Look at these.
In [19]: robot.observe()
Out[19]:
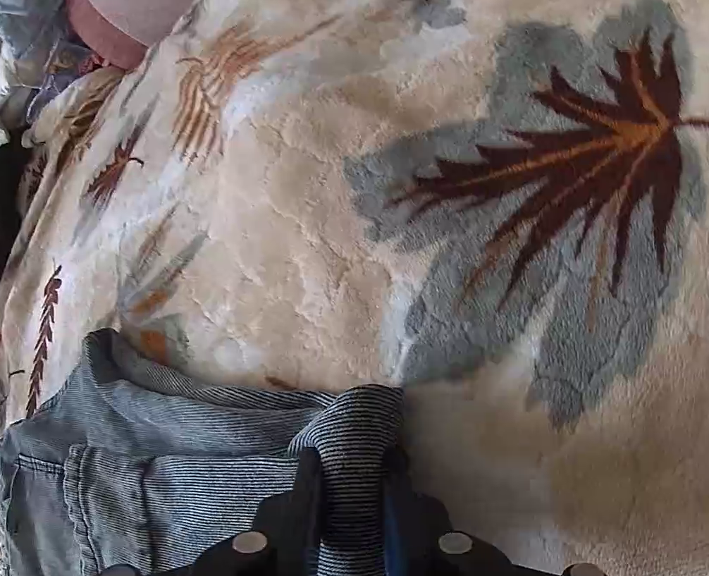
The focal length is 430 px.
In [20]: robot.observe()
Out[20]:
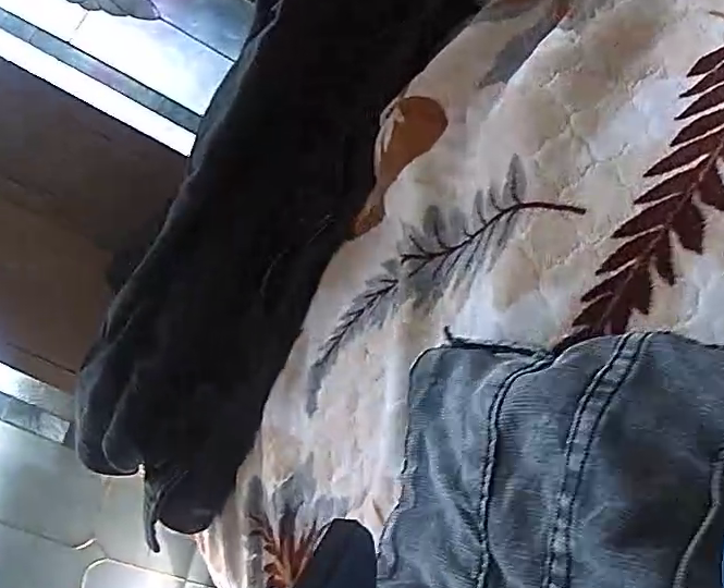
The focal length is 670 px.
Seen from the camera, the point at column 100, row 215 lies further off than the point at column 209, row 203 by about 48.9 centimetres.
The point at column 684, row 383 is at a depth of 17.3 centimetres.
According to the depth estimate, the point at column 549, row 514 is 19.2 centimetres from the camera.
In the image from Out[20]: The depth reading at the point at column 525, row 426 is 21.1 centimetres.
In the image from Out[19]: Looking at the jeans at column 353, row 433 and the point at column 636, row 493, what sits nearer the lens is the point at column 636, row 493.
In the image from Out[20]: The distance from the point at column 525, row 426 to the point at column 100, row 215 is 92.1 centimetres.
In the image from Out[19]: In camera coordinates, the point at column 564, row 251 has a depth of 11.3 centimetres.
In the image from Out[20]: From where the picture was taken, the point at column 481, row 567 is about 21.1 centimetres away.
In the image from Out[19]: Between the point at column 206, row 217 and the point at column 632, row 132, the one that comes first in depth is the point at column 632, row 132.
